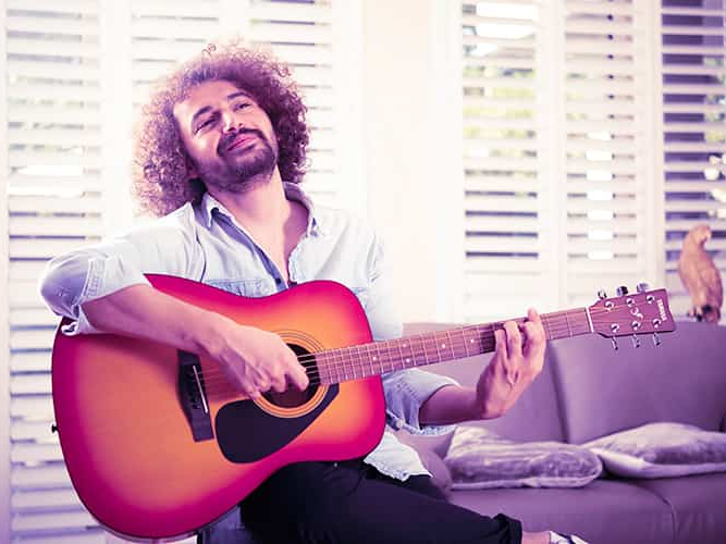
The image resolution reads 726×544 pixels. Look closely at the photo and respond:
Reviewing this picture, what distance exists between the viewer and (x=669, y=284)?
3.30 metres

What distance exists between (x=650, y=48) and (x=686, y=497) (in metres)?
1.77

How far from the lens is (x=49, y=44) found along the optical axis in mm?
2869

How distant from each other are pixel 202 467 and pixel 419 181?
74.2 inches

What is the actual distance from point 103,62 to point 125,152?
12.1 inches

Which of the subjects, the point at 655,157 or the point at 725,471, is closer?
the point at 725,471

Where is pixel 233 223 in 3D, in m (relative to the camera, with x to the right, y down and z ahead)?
(-0.26, -0.10, 1.77)

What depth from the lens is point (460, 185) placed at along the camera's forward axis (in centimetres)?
314

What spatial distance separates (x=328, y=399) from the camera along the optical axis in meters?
1.56

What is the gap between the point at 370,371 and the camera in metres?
1.59

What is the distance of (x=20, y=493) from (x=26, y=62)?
4.59 feet

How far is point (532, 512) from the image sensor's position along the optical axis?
217cm

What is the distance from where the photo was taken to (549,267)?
3.22 m

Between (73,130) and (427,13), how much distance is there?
131 cm

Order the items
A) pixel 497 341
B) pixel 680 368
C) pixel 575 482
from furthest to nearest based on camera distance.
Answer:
pixel 680 368
pixel 575 482
pixel 497 341

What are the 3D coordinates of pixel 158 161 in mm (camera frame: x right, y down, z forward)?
(-479, -259, 2057)

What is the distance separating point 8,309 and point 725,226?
8.50 ft

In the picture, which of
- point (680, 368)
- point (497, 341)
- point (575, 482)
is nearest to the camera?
point (497, 341)

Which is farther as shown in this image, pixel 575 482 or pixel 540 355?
pixel 575 482

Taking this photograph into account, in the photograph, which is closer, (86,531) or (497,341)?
(497,341)

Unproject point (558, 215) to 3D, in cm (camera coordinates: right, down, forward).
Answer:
(71, -20, 322)

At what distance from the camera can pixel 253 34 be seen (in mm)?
2998

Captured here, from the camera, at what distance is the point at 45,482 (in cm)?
283
